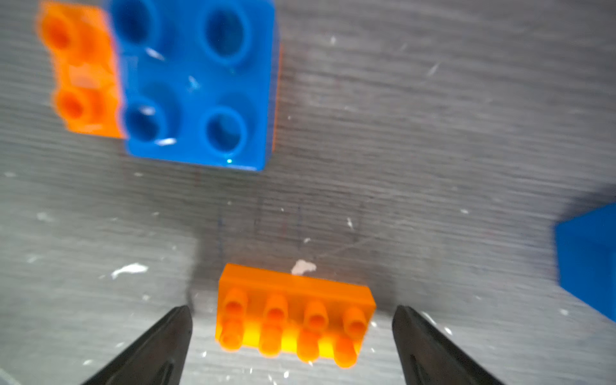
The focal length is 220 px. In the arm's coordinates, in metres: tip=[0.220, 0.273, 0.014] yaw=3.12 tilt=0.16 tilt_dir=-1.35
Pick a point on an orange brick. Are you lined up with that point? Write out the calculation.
Orange brick: at (295, 320)
Spot straight below the gripper: (302, 316)
Offset right in the image ≈ -0.002 m
Offset up in the image ≈ 0.006 m
Image right, in the arm's axes = (cos(yaw), sin(yaw)) = (cos(3.12), sin(3.12)) = (-1.000, 0.022)
Image up, in the arm's axes = (-sin(yaw), cos(yaw)) = (-0.022, -1.000)
Move = offset right × image right + offset up × image up = -0.002 × (-1.000, 0.022) + 0.006 × (-0.022, -1.000) = (0.002, -0.006) m
New position = tip + move = (0.220, 0.273) + (0.002, -0.006) = (0.222, 0.267) m
Length of the move = √(0.002² + (-0.006)²) = 0.006 m
Lined up (within 0.02 m)? 0.006 < 0.02, so yes
